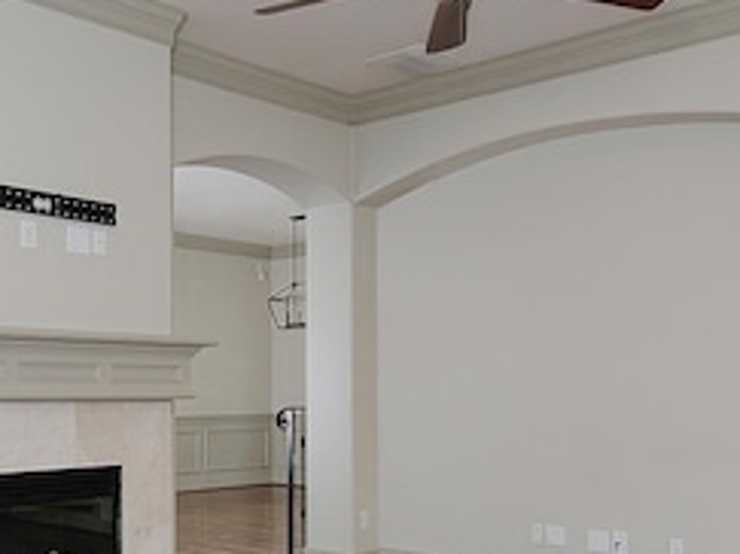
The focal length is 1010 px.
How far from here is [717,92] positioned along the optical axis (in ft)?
18.1

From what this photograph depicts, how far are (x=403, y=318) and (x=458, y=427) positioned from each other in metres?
0.85

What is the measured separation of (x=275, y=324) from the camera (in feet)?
41.9

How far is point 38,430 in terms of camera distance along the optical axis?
448 centimetres

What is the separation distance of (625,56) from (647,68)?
133mm

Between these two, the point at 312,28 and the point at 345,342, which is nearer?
the point at 312,28

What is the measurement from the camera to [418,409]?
6824 mm

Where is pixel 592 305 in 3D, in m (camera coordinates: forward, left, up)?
(6.22, -1.29, -0.19)

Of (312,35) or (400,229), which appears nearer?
(312,35)

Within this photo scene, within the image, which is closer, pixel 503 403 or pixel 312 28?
pixel 312 28

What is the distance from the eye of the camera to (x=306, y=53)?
231 inches

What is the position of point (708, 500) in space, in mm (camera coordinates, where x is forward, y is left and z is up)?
(5696, -1819, -1238)

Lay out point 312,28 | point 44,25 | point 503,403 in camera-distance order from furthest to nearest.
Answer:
point 503,403 > point 312,28 > point 44,25

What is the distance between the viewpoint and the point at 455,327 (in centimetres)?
674

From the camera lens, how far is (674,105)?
223 inches

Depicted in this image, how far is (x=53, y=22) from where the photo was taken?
4680 millimetres

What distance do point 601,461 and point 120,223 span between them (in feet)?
10.3

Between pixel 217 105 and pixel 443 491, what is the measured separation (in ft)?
9.34

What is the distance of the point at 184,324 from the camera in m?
11.8

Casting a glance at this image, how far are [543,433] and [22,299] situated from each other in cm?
334

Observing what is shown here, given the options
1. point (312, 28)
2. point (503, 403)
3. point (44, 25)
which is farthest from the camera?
point (503, 403)

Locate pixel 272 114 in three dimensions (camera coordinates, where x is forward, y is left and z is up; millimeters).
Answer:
(6317, 616, 977)

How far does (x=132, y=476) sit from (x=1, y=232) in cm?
138
